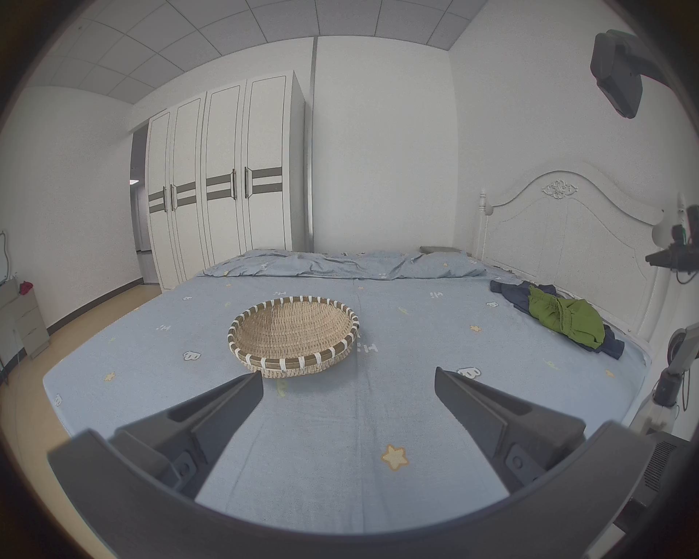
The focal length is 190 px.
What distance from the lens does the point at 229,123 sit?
1064 millimetres

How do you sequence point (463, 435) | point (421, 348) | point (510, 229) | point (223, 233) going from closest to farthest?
point (463, 435) → point (421, 348) → point (510, 229) → point (223, 233)

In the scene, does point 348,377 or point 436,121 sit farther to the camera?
point 436,121

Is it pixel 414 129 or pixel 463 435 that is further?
pixel 414 129

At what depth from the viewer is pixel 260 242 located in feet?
4.593

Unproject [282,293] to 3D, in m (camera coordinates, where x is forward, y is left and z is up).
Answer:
(0.716, 0.261, -0.053)

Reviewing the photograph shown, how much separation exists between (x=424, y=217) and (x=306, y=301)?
1.788 metres

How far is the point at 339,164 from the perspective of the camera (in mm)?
1693

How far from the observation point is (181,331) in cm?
43.0

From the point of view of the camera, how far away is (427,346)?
419 millimetres

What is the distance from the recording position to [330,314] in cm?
49.2

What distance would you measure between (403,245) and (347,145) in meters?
1.180

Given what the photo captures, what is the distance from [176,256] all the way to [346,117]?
7.011 ft

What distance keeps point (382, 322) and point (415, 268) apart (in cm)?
51.4

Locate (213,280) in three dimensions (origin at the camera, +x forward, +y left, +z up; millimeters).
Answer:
(849, 703, -4)

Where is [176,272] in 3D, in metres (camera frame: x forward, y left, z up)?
(1.447, 1.696, 0.074)

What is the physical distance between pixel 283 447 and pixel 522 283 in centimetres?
125.5

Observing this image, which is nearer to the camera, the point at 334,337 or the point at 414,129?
the point at 334,337

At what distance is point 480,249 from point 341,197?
136.7 centimetres

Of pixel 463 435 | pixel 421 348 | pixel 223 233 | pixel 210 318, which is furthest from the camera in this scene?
pixel 223 233

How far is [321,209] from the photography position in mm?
1829

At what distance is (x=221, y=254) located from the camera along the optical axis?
4.641 ft

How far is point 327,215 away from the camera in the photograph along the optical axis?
1850 mm
